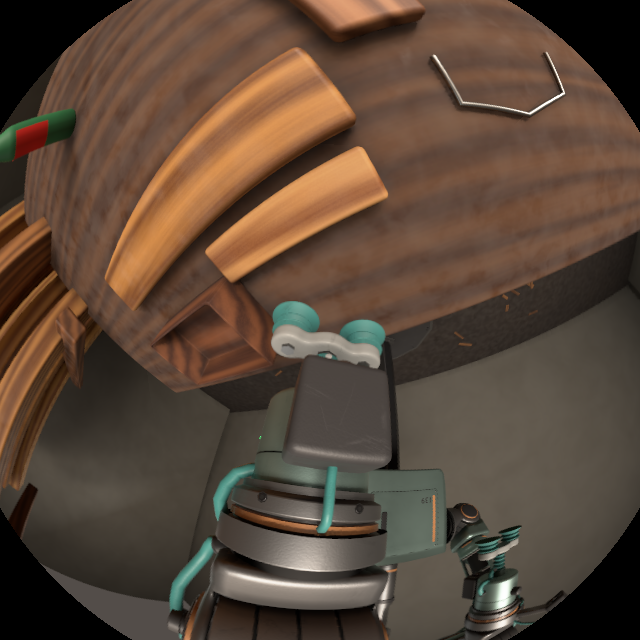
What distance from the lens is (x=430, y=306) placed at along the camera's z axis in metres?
0.29

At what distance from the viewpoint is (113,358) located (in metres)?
1.57

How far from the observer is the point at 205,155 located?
159mm

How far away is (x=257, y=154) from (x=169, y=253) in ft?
0.57

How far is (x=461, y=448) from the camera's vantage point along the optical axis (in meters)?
1.13

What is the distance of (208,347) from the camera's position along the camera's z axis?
412mm

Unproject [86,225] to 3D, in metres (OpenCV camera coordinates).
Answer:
(-0.456, -0.184, 0.234)

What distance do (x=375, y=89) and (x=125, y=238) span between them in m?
0.37

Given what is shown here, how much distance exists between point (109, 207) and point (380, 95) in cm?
41.3

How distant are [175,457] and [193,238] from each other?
8.658 feet

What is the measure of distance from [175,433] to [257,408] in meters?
1.05

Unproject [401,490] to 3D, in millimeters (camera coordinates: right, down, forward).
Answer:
(200, 417, 411)

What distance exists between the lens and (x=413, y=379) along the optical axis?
5.675ft

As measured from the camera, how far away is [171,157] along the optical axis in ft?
0.51

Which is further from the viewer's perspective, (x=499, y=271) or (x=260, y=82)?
(x=499, y=271)

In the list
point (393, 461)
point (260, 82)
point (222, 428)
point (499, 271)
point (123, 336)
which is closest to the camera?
point (260, 82)

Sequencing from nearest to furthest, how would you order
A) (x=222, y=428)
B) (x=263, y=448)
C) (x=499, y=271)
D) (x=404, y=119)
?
(x=263, y=448)
(x=404, y=119)
(x=499, y=271)
(x=222, y=428)

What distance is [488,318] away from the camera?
47.52 inches

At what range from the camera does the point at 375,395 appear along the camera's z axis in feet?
0.23

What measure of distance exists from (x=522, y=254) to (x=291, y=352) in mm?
320

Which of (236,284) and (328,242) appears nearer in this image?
(328,242)

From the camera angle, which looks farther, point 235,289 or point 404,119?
point 235,289

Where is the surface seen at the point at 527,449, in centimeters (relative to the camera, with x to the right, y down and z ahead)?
(133.5, 83.3, 81.4)
